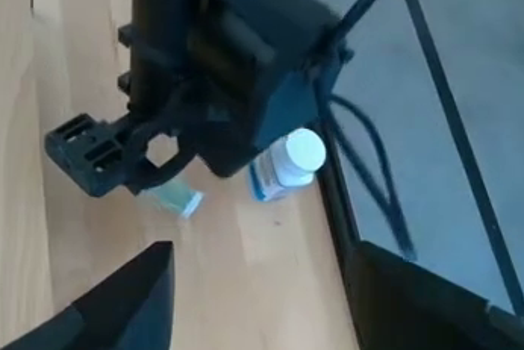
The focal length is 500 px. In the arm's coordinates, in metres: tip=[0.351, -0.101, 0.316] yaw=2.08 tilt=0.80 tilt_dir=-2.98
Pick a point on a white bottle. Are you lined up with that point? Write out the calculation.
White bottle: at (285, 167)
Spot straight below the gripper: (93, 340)
Error right in the picture ≈ 0.147 m
Error up in the picture ≈ 0.145 m
Picture right, in the arm's axes = (cos(yaw), sin(yaw)) = (cos(2.08), sin(2.08)) = (-0.487, 0.873)
Picture up, in the arm's axes = (-sin(yaw), cos(yaw)) = (-0.873, -0.487)
Move = error right × picture right + error up × picture up = 0.147 × (-0.487, 0.873) + 0.145 × (-0.873, -0.487) = (-0.198, 0.058) m
Goal = tip + move = (0.351, -0.101) + (-0.198, 0.058) = (0.153, -0.043) m
Length of the move = √((-0.198)² + 0.058²) = 0.206 m
Lined up (within 0.02 m)? 0.206 ≥ 0.02, so no
